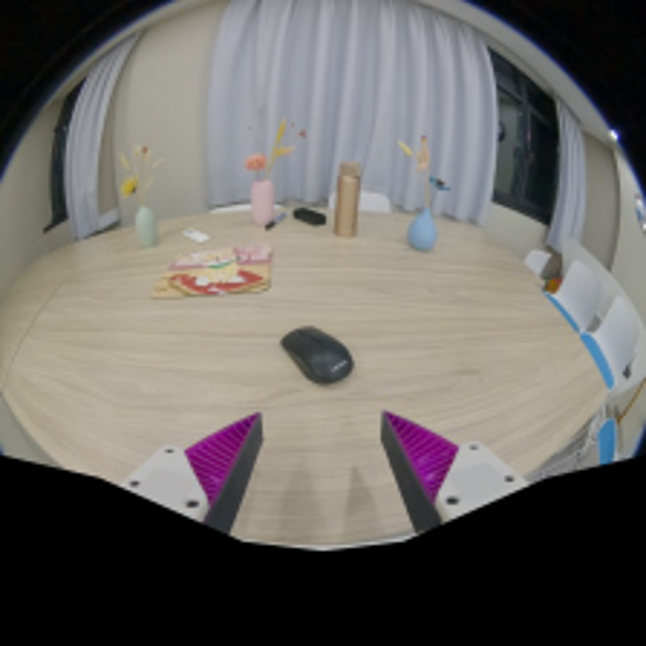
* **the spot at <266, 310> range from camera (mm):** 417
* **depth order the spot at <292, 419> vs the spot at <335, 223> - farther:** spot at <335, 223>
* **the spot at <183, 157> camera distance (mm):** 998
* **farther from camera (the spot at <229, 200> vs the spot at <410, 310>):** spot at <229, 200>
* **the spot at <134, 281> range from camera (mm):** 472
